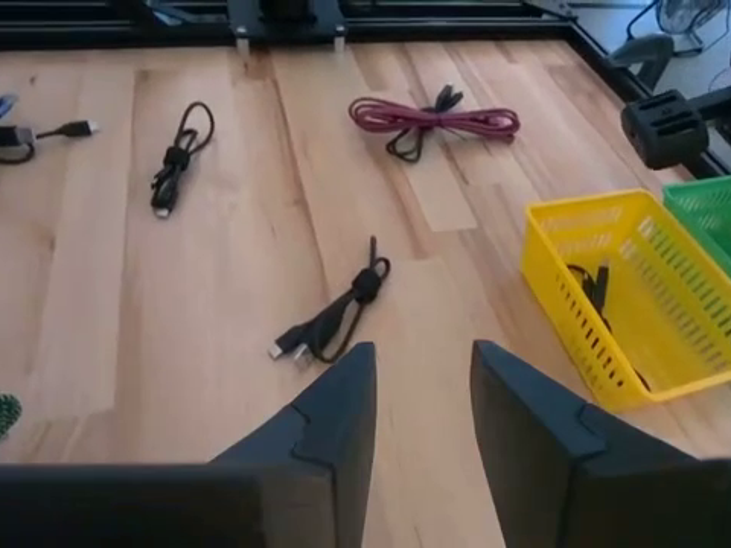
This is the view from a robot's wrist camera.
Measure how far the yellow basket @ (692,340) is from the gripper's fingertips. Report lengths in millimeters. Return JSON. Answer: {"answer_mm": 319}
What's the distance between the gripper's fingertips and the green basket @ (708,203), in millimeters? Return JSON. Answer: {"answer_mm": 403}
